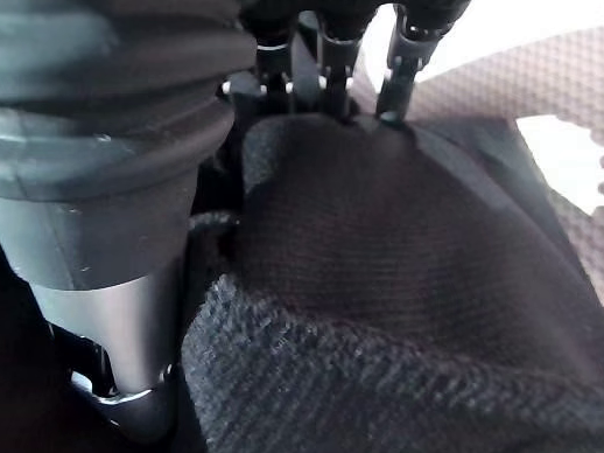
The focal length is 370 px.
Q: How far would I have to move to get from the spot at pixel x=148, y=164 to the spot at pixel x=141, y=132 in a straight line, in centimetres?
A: 0.5 centimetres.
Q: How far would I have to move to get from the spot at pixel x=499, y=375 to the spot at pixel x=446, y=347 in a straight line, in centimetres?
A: 1.4 centimetres.
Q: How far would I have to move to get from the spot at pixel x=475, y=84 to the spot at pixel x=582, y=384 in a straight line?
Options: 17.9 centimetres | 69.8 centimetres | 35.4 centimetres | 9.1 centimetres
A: 17.9 centimetres
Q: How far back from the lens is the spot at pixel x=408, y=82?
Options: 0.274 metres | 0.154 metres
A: 0.154 metres
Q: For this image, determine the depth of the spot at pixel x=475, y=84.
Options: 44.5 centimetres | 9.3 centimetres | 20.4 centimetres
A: 20.4 centimetres
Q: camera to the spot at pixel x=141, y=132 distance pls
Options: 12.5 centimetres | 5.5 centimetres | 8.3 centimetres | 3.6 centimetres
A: 5.5 centimetres
